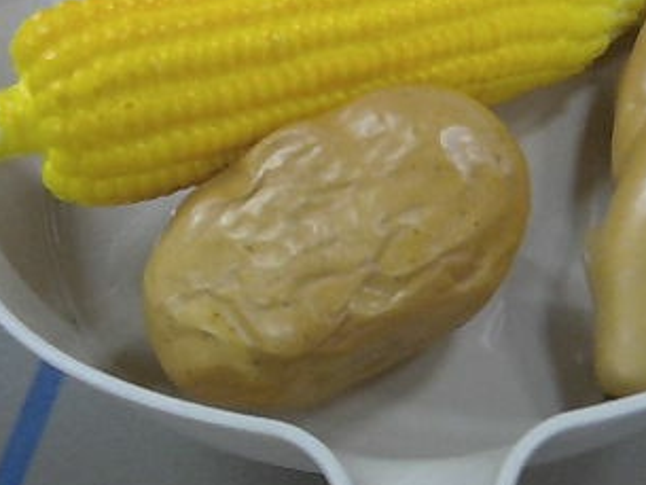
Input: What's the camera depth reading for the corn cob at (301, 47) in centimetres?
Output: 20.3 centimetres
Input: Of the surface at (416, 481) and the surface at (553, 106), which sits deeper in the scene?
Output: the surface at (553, 106)
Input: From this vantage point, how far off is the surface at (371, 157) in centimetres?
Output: 19.3 centimetres
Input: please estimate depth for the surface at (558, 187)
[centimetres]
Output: 24.4 centimetres
